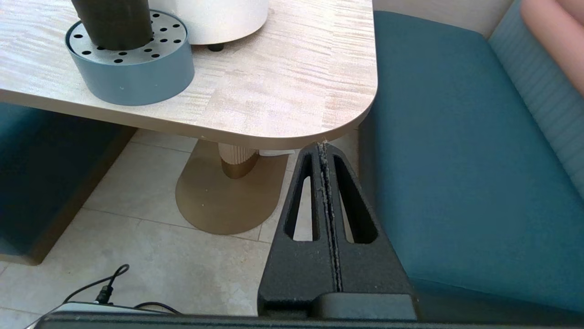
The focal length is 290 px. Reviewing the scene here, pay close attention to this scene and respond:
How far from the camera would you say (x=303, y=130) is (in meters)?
0.312

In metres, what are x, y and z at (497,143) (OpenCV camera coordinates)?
(0.549, -0.059, 0.765)

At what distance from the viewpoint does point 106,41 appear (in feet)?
0.938

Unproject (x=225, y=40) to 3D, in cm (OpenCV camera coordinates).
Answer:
(-8.6, -16.7, 38.9)

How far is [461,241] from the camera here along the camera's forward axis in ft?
1.901

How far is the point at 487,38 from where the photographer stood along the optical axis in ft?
4.278

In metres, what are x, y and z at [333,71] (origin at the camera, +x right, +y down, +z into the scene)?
(0.056, -0.124, 0.382)

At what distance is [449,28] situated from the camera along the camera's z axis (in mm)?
1173

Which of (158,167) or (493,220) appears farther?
(158,167)

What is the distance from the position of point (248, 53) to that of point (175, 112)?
0.482ft

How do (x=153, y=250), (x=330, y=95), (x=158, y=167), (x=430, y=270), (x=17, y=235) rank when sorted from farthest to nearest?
(x=158, y=167) → (x=153, y=250) → (x=17, y=235) → (x=430, y=270) → (x=330, y=95)

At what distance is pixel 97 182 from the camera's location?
1.074 m

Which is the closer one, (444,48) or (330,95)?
(330,95)

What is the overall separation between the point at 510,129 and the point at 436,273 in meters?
0.527

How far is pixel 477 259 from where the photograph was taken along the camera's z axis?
562 mm

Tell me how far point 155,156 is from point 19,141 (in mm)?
497

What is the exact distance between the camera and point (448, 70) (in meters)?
0.972

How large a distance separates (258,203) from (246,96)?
2.610 ft

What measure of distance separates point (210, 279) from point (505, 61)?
1.287m

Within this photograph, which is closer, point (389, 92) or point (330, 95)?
point (330, 95)

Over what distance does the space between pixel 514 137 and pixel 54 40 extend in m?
1.015

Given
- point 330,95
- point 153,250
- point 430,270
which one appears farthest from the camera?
point 153,250

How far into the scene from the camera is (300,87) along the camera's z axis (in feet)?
1.174
